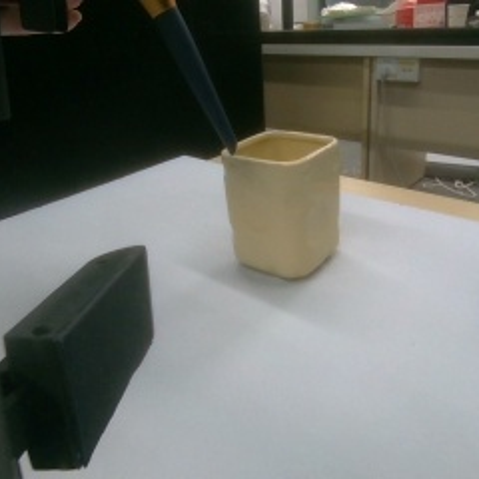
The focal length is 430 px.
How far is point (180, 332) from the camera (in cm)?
32.7
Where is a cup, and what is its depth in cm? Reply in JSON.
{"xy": [286, 206], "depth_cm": 33.8}
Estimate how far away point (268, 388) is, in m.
0.27
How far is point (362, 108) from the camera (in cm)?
166.2
